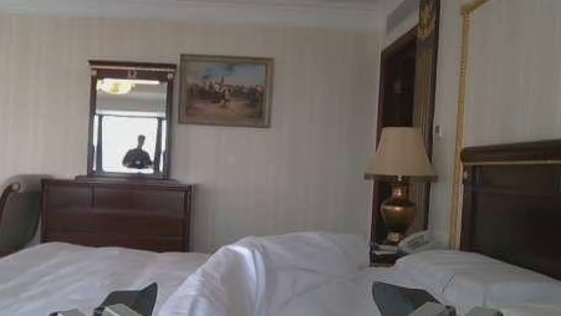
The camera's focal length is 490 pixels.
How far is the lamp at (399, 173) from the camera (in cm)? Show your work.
True size ≈ 58.0 cm
Endpoints: (385, 127), (413, 219)
Size in pixels = √((413 - 385)² + (219 - 127)²) = 96 px
Depth = focal length · true size / size in pixels = 490 · 58.0 / 96 = 296.0 cm
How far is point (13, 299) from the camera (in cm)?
139.9
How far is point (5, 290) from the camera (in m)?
1.475
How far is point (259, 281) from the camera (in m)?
1.034
